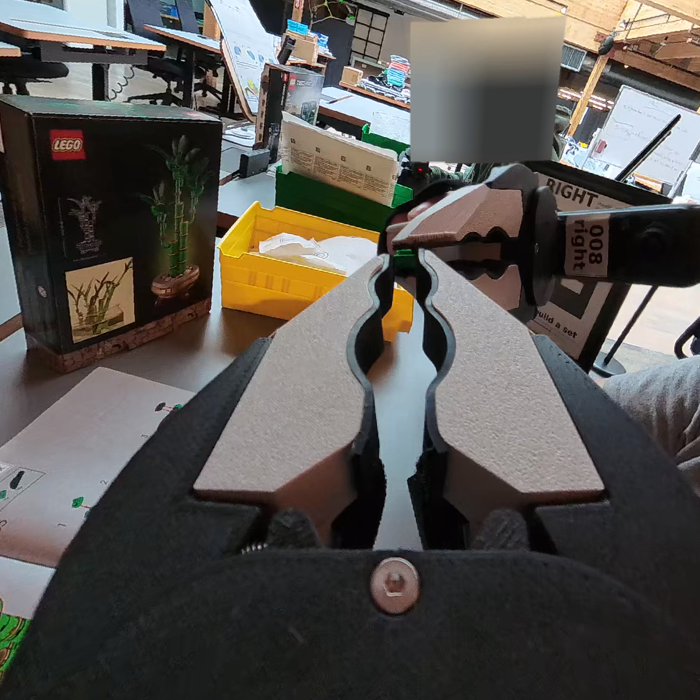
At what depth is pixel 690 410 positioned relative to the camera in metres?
0.34

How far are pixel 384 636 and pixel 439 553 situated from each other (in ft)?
0.04

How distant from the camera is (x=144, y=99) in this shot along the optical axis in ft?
13.56

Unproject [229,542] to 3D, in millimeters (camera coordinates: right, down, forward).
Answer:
(-16, 26, 66)

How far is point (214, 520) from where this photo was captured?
0.07 metres

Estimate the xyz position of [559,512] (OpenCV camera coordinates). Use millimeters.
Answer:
(32, 24, 62)

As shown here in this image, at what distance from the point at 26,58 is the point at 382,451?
8.452 feet

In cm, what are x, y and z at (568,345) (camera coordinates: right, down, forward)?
(37.5, -1.0, 66.4)

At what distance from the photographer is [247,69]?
48.02 inches

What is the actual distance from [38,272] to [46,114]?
0.486ft

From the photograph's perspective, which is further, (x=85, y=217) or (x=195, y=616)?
(x=85, y=217)

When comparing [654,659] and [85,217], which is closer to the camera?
[654,659]

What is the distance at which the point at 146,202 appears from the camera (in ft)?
1.50

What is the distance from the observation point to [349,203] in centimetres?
87.7

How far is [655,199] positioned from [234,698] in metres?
0.66

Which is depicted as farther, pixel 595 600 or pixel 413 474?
pixel 413 474

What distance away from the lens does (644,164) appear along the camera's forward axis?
3142 mm

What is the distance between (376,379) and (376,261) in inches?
18.81

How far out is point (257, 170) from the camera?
1.12 meters

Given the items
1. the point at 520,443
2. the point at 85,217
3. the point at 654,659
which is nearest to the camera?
the point at 654,659

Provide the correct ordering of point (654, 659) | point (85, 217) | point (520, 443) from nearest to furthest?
point (654, 659), point (520, 443), point (85, 217)

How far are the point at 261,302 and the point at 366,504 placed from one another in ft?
1.10

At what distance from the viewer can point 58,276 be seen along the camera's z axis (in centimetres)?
43.1
